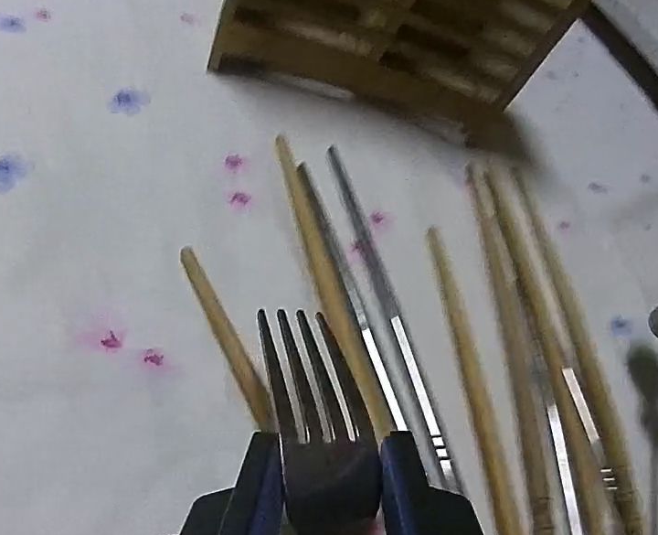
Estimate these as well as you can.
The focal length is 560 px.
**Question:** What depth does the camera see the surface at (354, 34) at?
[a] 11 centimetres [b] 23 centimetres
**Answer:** b

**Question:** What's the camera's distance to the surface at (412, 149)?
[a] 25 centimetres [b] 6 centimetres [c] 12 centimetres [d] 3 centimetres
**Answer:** a

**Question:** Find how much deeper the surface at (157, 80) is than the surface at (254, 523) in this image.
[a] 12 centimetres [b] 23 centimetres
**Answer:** a

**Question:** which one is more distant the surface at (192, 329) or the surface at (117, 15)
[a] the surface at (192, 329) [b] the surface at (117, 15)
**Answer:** b

